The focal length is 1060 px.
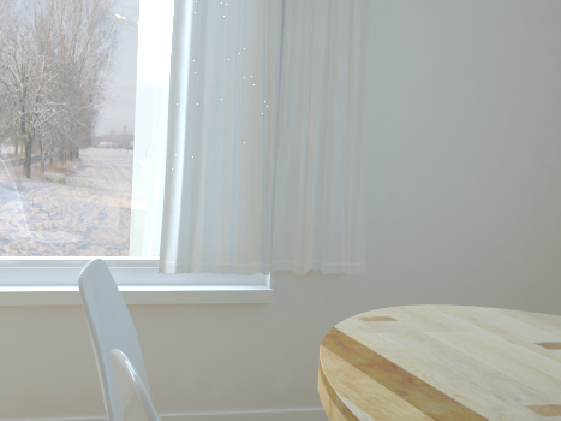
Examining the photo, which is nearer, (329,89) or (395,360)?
(395,360)

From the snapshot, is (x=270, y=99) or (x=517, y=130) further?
(x=517, y=130)

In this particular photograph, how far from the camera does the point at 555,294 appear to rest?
4.43m

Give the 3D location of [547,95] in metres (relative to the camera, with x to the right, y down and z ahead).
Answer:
(1.07, -0.46, 4.31)

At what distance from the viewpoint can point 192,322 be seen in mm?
3940

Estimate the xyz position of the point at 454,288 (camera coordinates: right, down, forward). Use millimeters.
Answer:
(689, 304, 4274)

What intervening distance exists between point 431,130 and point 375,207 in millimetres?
376

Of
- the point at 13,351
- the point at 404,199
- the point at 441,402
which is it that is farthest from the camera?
the point at 404,199

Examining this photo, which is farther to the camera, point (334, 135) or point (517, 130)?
point (517, 130)

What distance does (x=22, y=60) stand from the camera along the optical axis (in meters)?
3.72

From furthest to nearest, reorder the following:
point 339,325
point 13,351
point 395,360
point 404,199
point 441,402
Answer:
point 404,199, point 13,351, point 339,325, point 395,360, point 441,402

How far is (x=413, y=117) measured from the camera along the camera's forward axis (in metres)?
4.13

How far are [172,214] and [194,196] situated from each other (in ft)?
0.33

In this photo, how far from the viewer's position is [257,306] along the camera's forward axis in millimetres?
4014

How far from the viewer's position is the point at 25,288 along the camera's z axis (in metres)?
3.74

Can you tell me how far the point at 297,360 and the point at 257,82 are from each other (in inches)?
42.5

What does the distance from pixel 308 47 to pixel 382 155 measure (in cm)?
54

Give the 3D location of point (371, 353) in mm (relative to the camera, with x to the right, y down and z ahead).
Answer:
(193, 301, 2288)

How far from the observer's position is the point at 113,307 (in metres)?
2.31

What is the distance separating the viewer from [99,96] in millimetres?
3822

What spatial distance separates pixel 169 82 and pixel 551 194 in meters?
1.65

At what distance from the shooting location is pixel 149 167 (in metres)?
3.91

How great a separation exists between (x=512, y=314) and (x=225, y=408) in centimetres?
154
